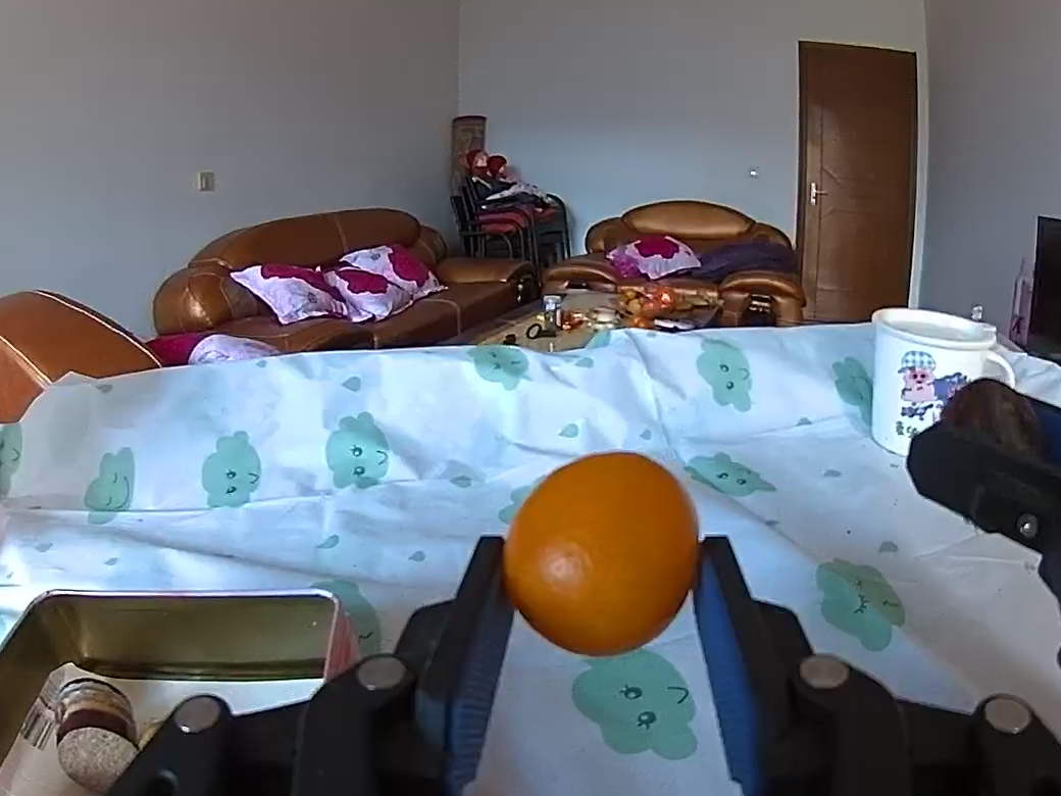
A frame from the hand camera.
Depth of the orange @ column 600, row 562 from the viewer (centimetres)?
About 10.2 cm.
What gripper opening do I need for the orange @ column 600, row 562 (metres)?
About 0.033 m across.
